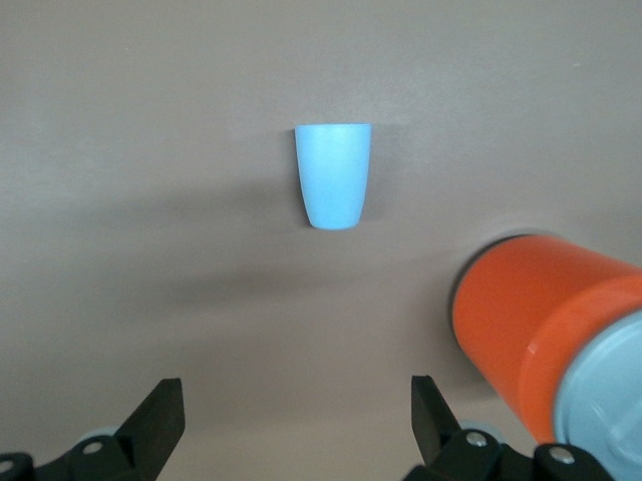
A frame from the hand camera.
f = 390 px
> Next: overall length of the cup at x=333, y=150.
My estimate is 10.6 centimetres.
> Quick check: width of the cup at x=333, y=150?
Around 6.8 centimetres, I'd say.
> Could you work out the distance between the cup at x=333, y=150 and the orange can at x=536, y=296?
Roughly 22.5 centimetres in a straight line.
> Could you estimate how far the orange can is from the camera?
Roughly 34.2 centimetres.
